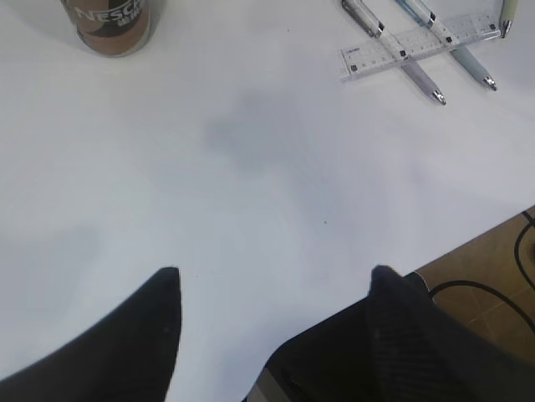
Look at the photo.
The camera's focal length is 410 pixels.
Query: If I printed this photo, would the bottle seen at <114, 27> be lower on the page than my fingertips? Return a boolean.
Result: false
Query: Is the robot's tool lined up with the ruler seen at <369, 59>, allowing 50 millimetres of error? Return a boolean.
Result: false
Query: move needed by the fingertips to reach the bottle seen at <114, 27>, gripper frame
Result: left: 110 millimetres, up: 73 millimetres and forward: 208 millimetres
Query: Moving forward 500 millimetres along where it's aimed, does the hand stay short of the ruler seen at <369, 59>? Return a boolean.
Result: false
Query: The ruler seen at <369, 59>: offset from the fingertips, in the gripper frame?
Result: right: 87 millimetres, up: 47 millimetres and forward: 287 millimetres
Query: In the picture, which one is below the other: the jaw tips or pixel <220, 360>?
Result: pixel <220, 360>
